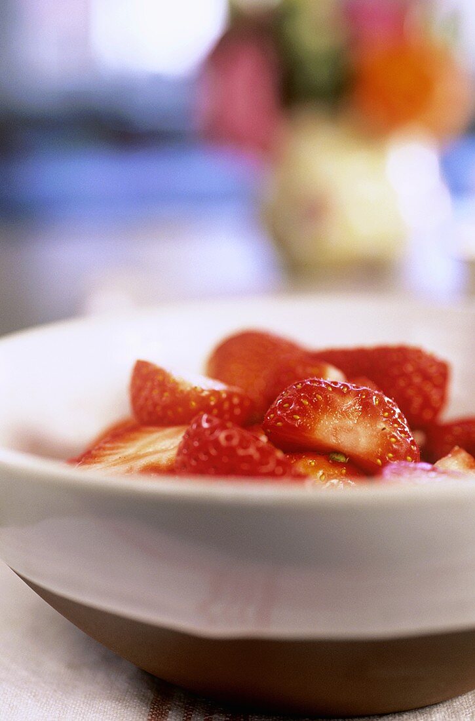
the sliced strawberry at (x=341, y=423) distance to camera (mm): 294
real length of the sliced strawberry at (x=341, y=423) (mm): 33
